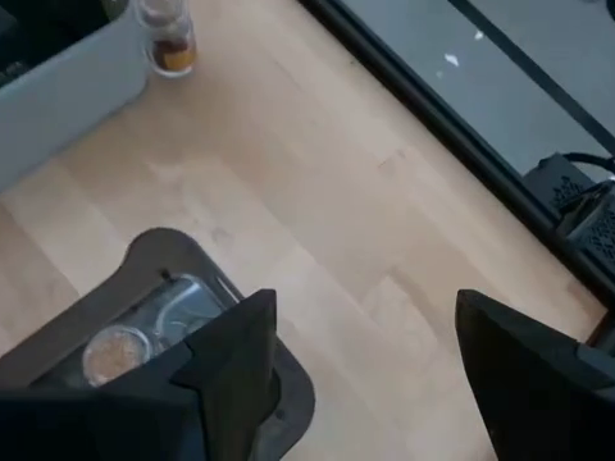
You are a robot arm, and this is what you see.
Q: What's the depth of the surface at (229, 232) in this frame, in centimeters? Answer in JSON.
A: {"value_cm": 32.0}
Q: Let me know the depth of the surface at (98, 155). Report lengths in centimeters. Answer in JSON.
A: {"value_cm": 32.5}
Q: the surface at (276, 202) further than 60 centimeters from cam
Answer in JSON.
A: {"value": false}
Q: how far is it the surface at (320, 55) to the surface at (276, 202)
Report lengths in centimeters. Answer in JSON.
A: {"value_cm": 14.8}
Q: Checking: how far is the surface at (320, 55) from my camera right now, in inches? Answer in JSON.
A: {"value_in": 14.8}
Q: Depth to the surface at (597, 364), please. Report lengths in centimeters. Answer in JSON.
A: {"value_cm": 6.3}
